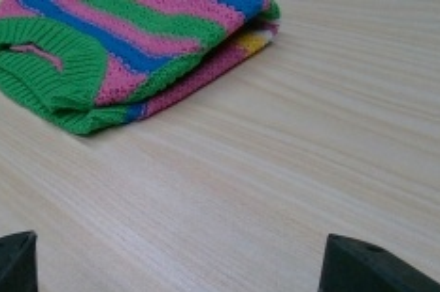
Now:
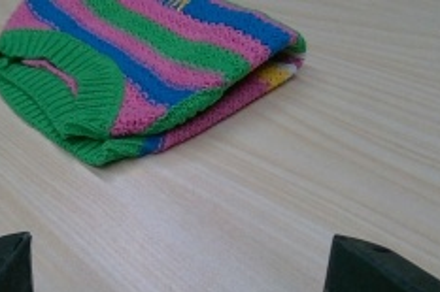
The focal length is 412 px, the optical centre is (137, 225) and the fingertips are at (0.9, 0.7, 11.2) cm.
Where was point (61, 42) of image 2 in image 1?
[46, 26]
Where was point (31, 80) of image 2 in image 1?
[19, 63]
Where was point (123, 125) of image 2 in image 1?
[106, 94]
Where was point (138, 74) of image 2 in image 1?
[120, 48]
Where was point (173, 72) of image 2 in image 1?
[153, 43]
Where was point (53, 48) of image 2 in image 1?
[39, 32]
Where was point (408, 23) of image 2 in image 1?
out of view
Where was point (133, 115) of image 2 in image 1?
[115, 84]
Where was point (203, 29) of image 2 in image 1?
[180, 2]
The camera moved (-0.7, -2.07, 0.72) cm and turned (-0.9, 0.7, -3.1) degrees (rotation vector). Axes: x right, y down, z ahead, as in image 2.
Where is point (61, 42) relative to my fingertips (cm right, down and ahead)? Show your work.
In image 1: (46, 26)
Lens distortion: small
Corrected for the turn = (46, 26) rotated by (0.9, -0.7, 3.1) degrees = (51, 13)
Shift in y = 13 - 42 = -29 px
Pixels from centre = 13 - 225 = -212 px
Depth = (focal length * move down - pixels from centre * move ahead) / shift = (412 * (-2.07) - (-212) * 0.72) / (-29) = (-852.84 - (-152.64)) / (-29) = -700.2 / (-29) = 24.1 cm
Right of the camera = (x - centre x) * depth / focal length = (61 - 137) * 24.1 / 412 = -4.4 cm
Down from the camera = (y - centre y) * depth / focal length = (42 - 225) * 24.1 / 412 = -10.7 cm
Offset = (right, down, depth) - fingertips = (-4.4, -10.7, 24.1) - (0.9, 0.7, 11.2) = (-5.3, -11.4, 12.9) cm
Between the fingers? no
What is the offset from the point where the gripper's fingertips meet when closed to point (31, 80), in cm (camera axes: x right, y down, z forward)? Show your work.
In image 1: (19, 63)
Lens distortion: small
Corrected for the turn = (19, 63) rotated by (0.9, -0.7, 3.1) degrees = (22, 49)
Shift in y = 49 - 80 = -31 px
Pixels from centre = 49 - 225 = -176 px
Depth = (focal length * move down - pixels from centre * move ahead) / shift = (412 * (-2.07) - (-176) * 0.72) / (-31) = (-852.84 - (-126.72)) / (-31) = -726.12 / (-31) = 23.4 cm
Right of the camera = (x - centre x) * depth / focal length = (31 - 137) * 23.4 / 412 = -6.0 cm
Down from the camera = (y - centre y) * depth / focal length = (80 - 225) * 23.4 / 412 = -8.2 cm
Offset = (right, down, depth) - fingertips = (-6.0, -8.2, 23.4) - (0.9, 0.7, 11.2) = (-6.9, -8.9, 12.2) cm
Between the fingers? no
